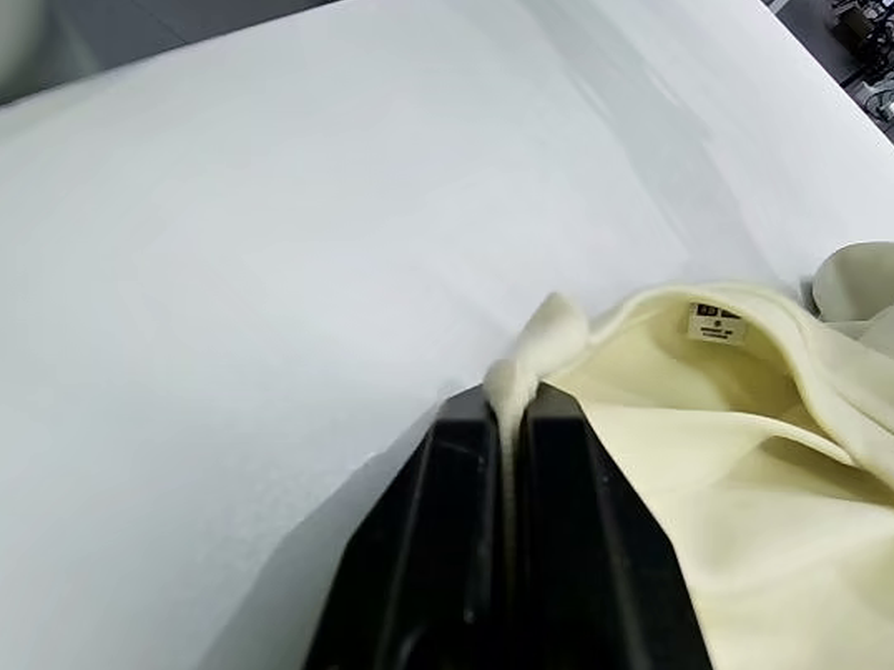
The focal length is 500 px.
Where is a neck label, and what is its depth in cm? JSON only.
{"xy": [710, 323], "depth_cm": 13.2}
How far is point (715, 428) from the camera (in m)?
0.116
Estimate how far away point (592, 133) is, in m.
0.216
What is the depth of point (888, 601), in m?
0.115
